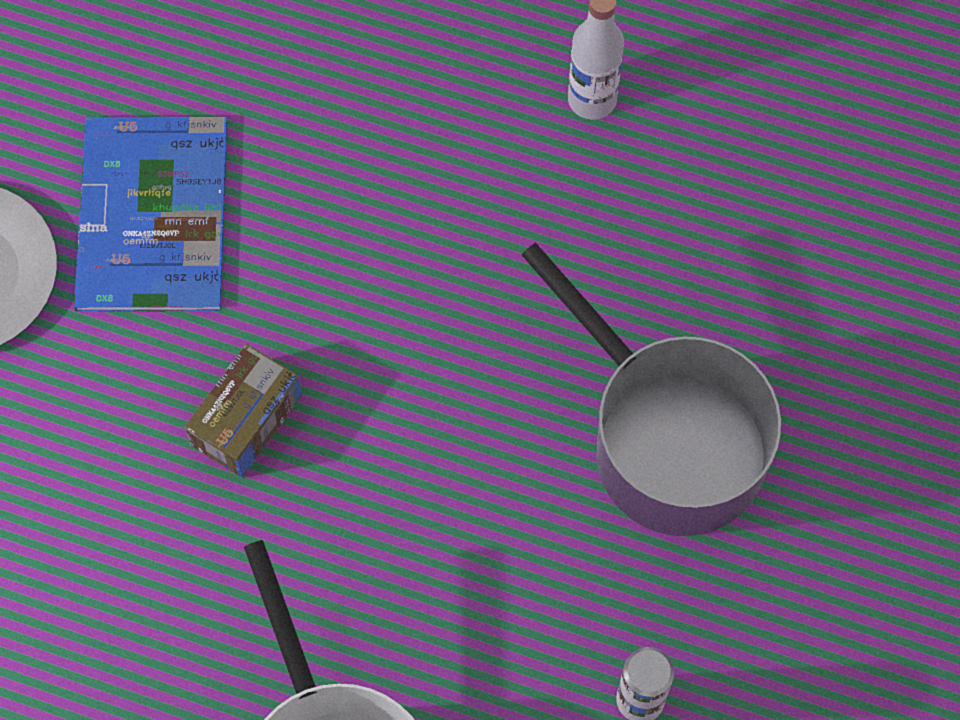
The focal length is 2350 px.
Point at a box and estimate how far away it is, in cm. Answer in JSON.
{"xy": [243, 410], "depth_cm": 263.6}
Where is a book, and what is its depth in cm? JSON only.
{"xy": [151, 214], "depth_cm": 278.4}
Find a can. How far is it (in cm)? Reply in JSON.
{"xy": [644, 684], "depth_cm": 245.5}
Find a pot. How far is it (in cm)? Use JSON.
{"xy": [676, 423], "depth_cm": 270.1}
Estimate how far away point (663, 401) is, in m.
2.710
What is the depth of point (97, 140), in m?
2.819
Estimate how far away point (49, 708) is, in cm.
257.8
